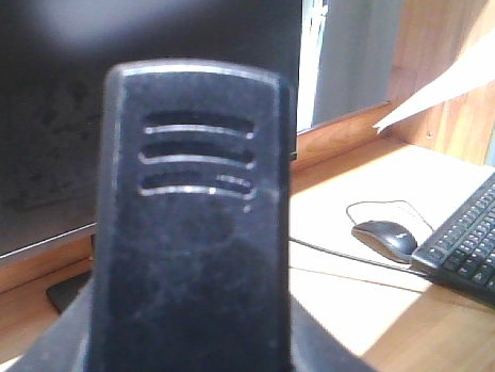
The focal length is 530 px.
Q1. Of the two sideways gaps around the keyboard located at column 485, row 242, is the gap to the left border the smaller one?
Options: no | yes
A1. no

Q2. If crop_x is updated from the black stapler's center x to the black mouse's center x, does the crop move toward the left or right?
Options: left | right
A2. right

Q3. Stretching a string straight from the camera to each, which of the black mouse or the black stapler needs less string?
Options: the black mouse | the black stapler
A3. the black stapler

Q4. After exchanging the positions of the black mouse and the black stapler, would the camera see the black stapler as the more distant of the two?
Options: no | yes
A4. yes

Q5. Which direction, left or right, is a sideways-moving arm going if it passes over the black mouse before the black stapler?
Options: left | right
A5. left

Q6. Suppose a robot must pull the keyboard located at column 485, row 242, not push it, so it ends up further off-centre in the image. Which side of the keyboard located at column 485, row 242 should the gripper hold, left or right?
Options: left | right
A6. right

